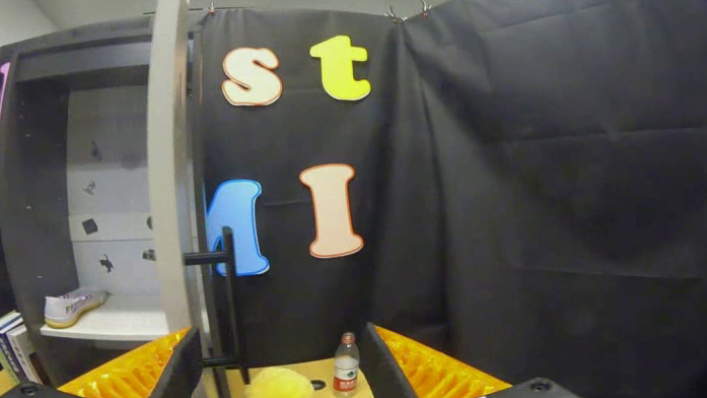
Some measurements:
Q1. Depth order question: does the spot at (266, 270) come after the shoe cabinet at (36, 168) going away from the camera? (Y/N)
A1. Y

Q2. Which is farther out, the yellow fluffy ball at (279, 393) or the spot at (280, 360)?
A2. the spot at (280, 360)

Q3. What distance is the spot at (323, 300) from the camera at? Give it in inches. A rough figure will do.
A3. 37 in

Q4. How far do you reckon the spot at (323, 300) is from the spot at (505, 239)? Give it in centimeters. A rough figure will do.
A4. 55 cm

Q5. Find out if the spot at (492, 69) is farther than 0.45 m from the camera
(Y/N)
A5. Y

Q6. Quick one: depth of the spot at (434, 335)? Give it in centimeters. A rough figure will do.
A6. 102 cm

